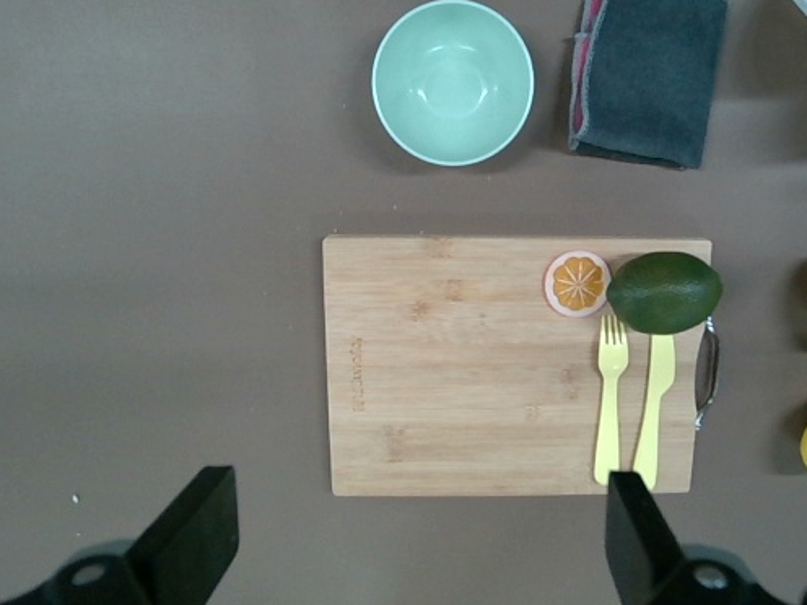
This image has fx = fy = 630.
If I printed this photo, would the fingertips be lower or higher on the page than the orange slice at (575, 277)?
lower

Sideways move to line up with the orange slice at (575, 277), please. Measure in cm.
10.4 centimetres to the right

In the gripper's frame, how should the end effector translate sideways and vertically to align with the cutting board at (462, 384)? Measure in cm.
0.9 centimetres to the right; 9.8 centimetres down

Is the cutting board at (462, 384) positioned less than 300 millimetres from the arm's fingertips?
nope

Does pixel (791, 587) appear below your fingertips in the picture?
yep

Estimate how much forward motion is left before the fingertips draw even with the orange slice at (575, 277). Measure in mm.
373 millimetres

